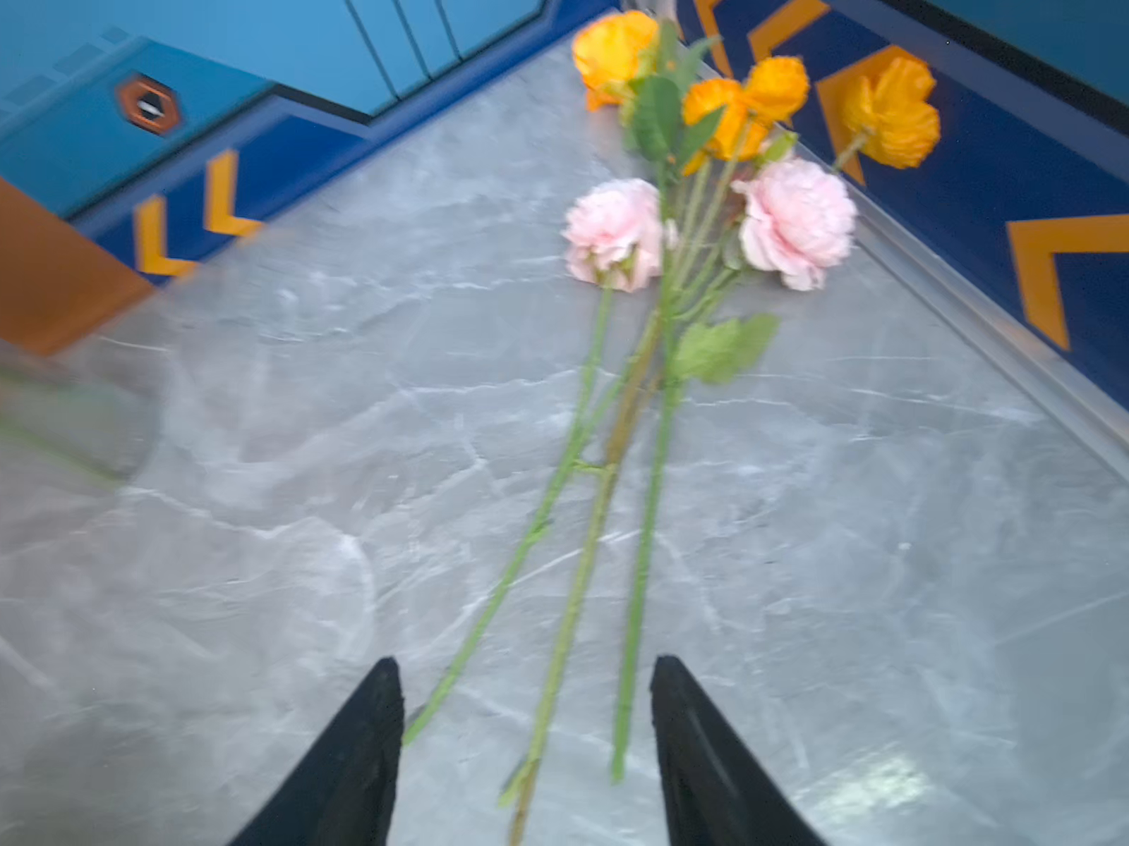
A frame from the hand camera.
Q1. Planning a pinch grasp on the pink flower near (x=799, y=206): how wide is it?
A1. 0.06 m

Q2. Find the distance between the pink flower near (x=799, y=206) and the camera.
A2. 0.26 m

